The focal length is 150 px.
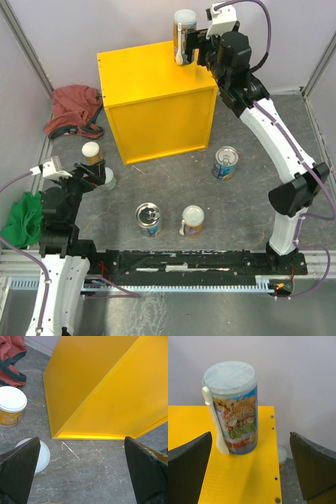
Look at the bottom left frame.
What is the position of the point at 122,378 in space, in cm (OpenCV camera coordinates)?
(6.7, -7.2, 25.8)

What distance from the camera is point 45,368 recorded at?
53.5cm

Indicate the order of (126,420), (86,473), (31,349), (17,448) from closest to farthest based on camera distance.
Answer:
(17,448) < (86,473) < (126,420) < (31,349)

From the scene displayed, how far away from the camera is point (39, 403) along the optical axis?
0.43m

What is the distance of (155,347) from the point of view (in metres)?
0.21

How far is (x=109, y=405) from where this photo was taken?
1.077ft

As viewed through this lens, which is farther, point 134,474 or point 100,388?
point 100,388

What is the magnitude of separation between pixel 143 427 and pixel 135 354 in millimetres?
351

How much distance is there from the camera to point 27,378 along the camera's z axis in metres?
0.46

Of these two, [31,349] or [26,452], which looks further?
[31,349]

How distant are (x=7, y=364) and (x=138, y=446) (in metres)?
0.42

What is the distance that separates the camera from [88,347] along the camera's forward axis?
0.925ft

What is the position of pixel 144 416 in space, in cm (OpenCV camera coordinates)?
(17.6, -1.0, 42.9)

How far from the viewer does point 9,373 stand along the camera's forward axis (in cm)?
37.7

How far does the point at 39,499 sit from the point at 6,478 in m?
0.26

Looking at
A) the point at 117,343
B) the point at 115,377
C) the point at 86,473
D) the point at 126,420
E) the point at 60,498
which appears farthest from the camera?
the point at 126,420

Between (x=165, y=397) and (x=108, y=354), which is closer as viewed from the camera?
(x=108, y=354)

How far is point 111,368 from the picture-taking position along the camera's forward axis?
0.23 m

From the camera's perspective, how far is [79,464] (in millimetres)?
398

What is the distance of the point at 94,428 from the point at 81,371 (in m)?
0.17

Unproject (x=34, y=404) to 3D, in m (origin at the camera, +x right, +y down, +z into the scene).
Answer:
(-0.144, -0.045, 0.423)

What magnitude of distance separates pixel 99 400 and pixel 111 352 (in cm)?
10.0

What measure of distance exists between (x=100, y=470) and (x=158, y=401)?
0.24m
